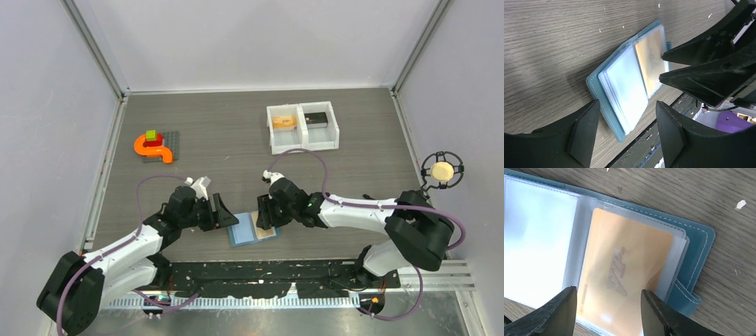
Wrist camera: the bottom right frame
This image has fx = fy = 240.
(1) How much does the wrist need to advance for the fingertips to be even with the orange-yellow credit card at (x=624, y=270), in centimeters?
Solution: 1.3 centimeters
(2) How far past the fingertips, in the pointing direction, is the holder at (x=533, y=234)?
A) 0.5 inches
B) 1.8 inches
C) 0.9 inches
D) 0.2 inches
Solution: B)
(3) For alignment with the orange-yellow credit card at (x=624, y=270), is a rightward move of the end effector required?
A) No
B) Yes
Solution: B)
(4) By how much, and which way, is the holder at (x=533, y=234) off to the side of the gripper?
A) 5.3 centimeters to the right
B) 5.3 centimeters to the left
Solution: B)
